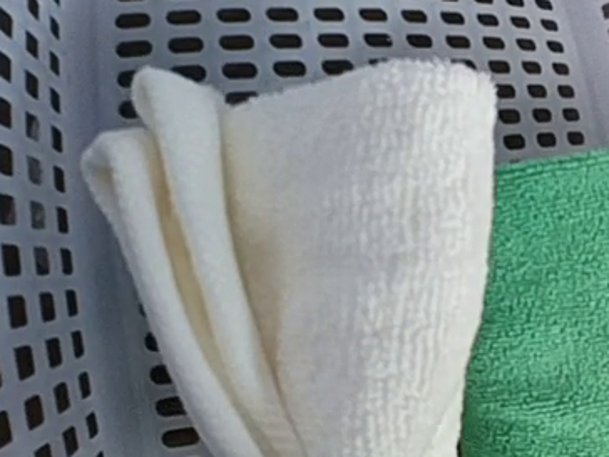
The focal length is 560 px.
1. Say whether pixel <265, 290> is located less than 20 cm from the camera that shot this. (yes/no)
Yes.
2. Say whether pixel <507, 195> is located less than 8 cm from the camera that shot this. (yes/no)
No.
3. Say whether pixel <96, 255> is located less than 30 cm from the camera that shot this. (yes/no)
Yes.
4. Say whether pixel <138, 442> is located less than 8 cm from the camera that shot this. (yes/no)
No.
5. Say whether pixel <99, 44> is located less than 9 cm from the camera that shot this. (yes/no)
No.
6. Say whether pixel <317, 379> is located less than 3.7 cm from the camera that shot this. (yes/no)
No.
